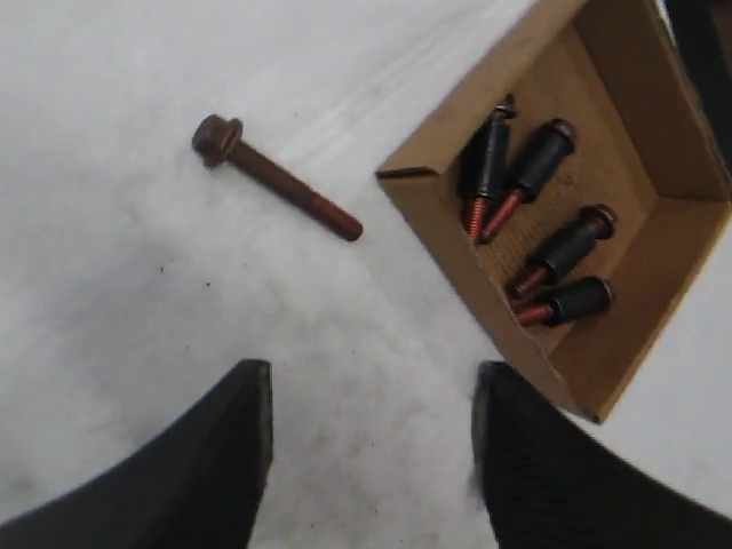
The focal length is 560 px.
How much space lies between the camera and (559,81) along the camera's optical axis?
0.290 metres

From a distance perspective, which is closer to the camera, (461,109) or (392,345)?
(461,109)

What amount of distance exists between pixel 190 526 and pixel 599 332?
0.265 m

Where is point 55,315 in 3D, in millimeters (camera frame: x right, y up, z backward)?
(-98, -20, -179)

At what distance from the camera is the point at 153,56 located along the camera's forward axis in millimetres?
193

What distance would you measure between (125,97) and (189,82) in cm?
2.2

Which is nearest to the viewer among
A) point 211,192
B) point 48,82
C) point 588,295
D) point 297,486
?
point 48,82

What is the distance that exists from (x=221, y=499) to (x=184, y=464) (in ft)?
0.039

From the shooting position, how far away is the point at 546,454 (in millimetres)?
81

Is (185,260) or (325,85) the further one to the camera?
(325,85)

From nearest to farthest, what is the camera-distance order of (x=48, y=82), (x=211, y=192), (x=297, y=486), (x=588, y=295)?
(x=48, y=82), (x=211, y=192), (x=297, y=486), (x=588, y=295)

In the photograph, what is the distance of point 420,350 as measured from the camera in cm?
25.2

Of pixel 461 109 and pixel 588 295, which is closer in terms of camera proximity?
pixel 461 109

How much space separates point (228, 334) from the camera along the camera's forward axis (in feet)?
0.679

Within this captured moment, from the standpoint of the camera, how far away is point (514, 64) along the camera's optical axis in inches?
8.65

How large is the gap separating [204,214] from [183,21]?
0.067m

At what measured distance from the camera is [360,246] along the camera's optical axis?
0.771 feet

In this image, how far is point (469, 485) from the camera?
0.270 metres

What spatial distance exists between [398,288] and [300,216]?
56 millimetres

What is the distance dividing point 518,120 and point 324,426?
16.9 cm

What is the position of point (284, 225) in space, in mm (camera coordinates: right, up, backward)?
(-32, 9, -217)

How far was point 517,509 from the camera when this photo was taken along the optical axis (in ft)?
0.304

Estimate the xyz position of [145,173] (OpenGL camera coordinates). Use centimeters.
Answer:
(-7.5, 2.6, -19.2)
